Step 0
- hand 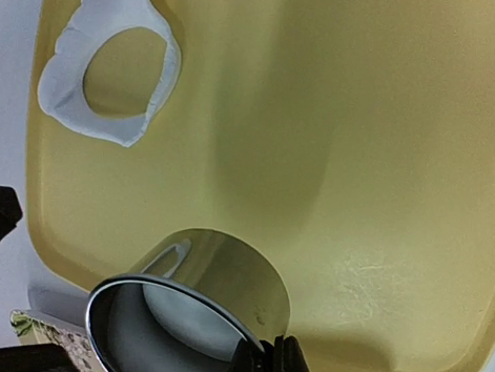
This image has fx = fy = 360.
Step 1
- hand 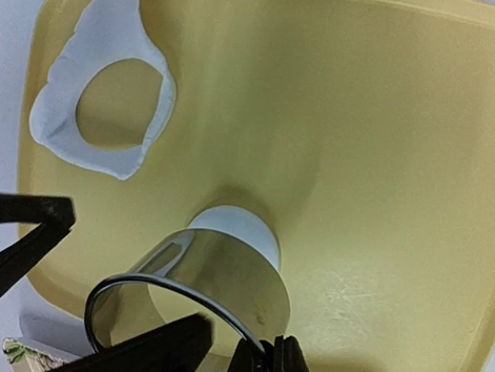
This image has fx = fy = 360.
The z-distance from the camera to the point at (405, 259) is 6.5 in.
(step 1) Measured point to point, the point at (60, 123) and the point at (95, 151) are 1.3 in apart.
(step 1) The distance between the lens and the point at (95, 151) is 7.8 in.
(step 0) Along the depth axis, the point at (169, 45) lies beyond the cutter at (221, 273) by 2.8 in.
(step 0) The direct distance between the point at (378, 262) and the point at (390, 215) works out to 1.0 in.
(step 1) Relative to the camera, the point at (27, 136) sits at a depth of 8.8 in.
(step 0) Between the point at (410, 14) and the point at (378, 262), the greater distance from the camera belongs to the point at (378, 262).
